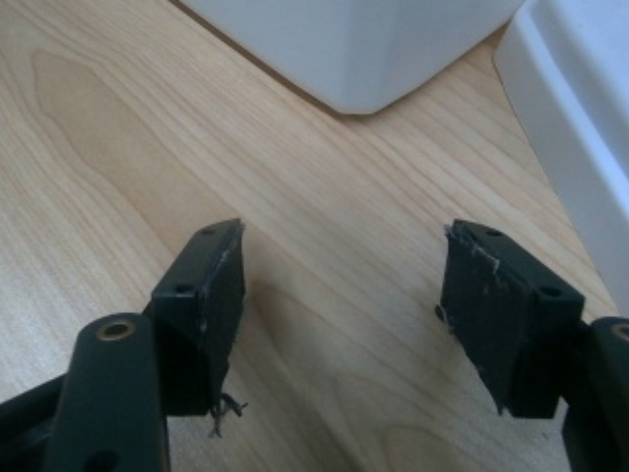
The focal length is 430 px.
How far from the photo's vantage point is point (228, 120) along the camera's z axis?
14.0 centimetres

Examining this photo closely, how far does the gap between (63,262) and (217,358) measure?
66mm

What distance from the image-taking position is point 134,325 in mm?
66

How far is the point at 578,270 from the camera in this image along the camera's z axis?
11.6cm

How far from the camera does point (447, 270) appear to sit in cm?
9.2

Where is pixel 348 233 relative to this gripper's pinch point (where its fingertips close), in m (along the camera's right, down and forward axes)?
(0.004, -0.007, 0.007)

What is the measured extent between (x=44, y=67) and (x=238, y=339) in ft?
0.416

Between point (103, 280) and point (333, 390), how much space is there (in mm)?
66

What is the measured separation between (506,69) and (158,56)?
12.4cm

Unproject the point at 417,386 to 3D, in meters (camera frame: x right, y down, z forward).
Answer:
(0.024, 0.035, 0.100)

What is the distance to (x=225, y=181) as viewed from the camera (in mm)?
128

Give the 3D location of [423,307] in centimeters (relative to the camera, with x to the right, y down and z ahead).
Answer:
(2.8, 1.8, 11.0)

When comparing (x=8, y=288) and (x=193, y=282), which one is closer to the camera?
(x=193, y=282)

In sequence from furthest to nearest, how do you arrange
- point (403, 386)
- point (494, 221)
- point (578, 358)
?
point (494, 221)
point (403, 386)
point (578, 358)

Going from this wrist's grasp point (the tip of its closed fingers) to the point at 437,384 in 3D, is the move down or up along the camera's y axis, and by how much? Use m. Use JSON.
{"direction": "down", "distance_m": 0.028}

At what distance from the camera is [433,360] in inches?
4.05

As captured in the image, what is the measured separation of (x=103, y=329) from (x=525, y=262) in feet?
0.235

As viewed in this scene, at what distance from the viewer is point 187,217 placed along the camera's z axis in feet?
0.399

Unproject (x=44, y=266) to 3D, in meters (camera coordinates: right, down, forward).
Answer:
(-0.073, 0.008, 0.113)

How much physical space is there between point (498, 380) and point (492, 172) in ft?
0.247

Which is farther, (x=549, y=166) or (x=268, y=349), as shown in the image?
(x=549, y=166)

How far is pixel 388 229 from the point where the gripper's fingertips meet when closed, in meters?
0.019

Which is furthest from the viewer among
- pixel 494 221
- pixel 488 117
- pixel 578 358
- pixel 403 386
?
pixel 488 117

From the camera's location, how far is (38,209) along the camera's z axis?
122 millimetres

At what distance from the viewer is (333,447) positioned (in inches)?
3.67

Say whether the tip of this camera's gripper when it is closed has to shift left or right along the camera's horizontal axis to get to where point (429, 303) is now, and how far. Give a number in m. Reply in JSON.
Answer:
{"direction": "right", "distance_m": 0.024}
